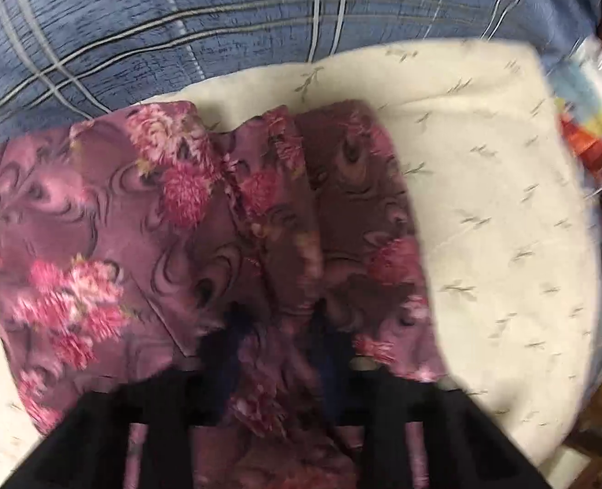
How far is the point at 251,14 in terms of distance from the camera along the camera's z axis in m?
0.11

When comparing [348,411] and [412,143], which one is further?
[412,143]

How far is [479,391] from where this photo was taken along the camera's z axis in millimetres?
144

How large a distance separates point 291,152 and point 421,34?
0.489 feet

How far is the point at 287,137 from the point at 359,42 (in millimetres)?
98

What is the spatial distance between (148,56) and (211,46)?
0.123 feet

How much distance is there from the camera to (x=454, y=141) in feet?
0.56

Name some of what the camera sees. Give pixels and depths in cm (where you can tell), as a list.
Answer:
- purple floral garment (207, 230)
- cream pillow (495, 220): 16.2 cm
- blue plaid blanket (197, 5): 9.7 cm

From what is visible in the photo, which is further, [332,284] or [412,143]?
[412,143]

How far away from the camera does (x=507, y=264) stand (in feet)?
0.51

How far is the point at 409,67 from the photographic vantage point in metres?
0.17

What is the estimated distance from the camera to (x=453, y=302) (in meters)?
0.15

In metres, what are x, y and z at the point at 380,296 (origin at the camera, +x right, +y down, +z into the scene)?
(0.038, 0.025, 0.131)

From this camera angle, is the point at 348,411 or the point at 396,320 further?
the point at 396,320

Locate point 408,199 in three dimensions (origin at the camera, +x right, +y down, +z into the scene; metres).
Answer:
(0.056, -0.023, 0.139)

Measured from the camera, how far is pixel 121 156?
0.324ft

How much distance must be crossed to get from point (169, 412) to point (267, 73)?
19.1 centimetres

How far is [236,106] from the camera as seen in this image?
6.27 inches
